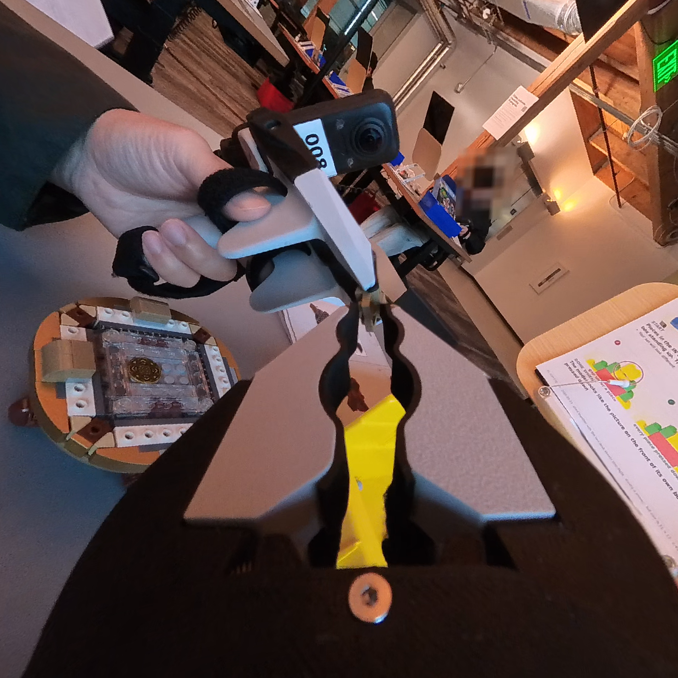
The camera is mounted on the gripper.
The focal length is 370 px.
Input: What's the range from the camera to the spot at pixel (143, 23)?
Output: 52.9 in.
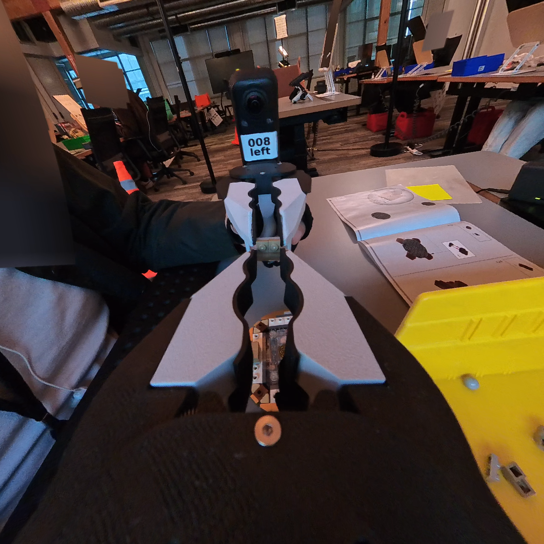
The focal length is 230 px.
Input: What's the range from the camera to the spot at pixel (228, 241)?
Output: 13.3 in.
